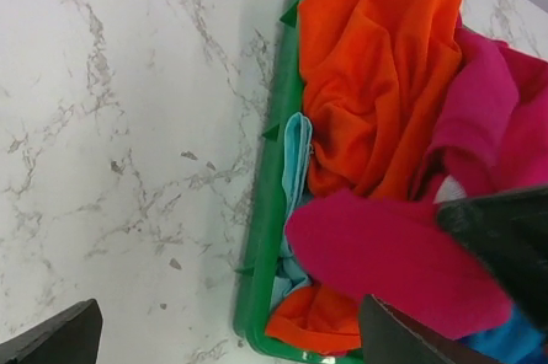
<question>Would cropping away the left half of this picture keep the part of the orange t-shirt @ column 379, row 53 in view?</question>
<answer>yes</answer>
<question>Suppose the picture is shown in a mirror. Does the orange t-shirt @ column 379, row 53 then appear on the right?</question>
<answer>no</answer>
